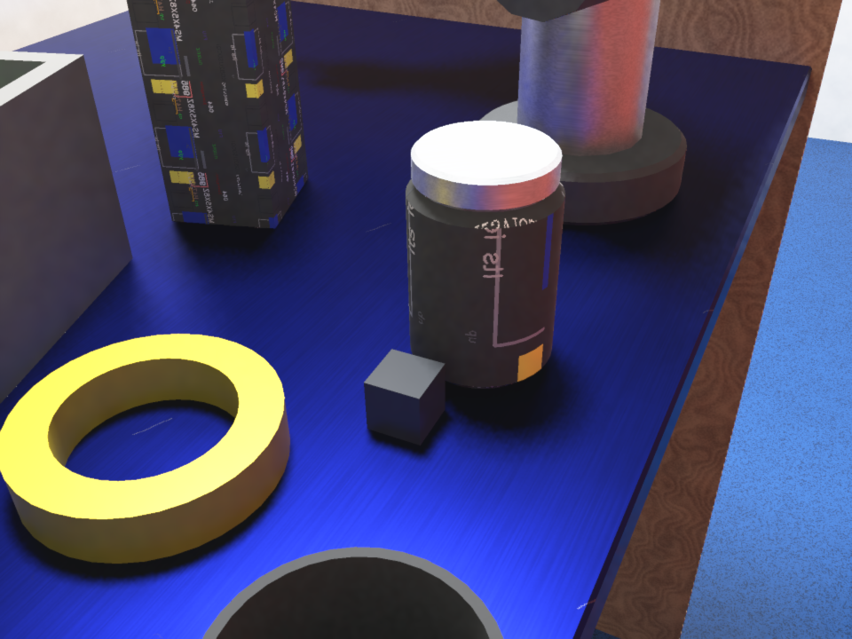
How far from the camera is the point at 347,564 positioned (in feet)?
0.675

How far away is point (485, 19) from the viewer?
88.4cm

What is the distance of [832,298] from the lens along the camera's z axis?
80.97 inches

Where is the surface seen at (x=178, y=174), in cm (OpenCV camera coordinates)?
(-15.0, -8.8, 51.8)

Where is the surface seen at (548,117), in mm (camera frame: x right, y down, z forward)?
(75, -124, 523)

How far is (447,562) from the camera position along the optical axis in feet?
1.037

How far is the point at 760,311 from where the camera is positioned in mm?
913

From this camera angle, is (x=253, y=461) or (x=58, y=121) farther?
(x=58, y=121)

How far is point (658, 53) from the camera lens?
0.802m

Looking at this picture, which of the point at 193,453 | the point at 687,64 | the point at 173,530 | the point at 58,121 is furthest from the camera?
the point at 687,64

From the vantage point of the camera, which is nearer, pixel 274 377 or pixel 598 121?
pixel 274 377

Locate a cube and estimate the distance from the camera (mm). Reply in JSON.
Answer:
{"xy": [405, 396], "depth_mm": 356}

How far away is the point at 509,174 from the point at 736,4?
0.544m

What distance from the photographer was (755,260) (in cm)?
88.6

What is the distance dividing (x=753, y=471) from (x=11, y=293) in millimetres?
1463

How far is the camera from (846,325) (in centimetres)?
196.5

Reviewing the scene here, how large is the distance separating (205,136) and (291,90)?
68 millimetres

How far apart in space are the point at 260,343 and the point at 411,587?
24.4 cm
